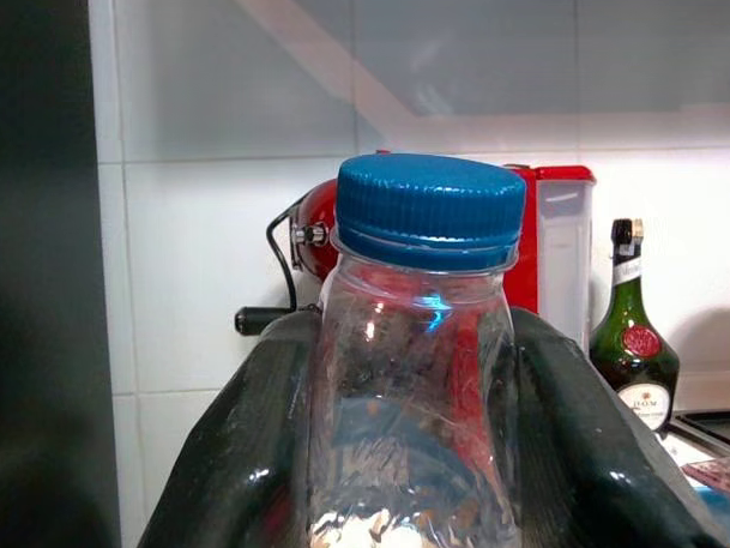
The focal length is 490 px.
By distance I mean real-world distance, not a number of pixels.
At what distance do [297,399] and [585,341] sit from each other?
54.9 cm

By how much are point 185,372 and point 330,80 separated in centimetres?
38.6

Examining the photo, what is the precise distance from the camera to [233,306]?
0.577 m

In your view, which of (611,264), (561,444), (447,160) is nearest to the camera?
(561,444)

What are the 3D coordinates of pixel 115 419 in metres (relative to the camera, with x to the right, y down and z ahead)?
(-0.289, 0.169, 0.565)

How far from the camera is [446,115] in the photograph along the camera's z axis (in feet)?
1.967

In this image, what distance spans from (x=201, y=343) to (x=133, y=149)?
0.239 m

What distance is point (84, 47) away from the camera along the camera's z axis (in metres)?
0.501

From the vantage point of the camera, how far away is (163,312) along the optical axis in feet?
1.874

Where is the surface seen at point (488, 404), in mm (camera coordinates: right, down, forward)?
(20, 22, 80)

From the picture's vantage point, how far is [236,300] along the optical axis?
577 mm

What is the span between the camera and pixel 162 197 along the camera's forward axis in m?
0.568

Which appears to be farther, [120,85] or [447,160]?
[120,85]

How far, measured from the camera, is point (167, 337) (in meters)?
0.572

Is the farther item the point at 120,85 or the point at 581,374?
the point at 120,85

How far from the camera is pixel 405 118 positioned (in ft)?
1.953

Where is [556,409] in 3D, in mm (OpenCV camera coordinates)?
(26, 18, 66)

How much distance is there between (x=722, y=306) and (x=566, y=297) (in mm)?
351

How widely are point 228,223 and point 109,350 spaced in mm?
199

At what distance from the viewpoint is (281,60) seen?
577 mm

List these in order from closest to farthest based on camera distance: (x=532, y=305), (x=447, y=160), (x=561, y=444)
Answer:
(x=561, y=444), (x=447, y=160), (x=532, y=305)

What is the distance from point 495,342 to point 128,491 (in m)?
0.628

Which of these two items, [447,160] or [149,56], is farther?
[149,56]
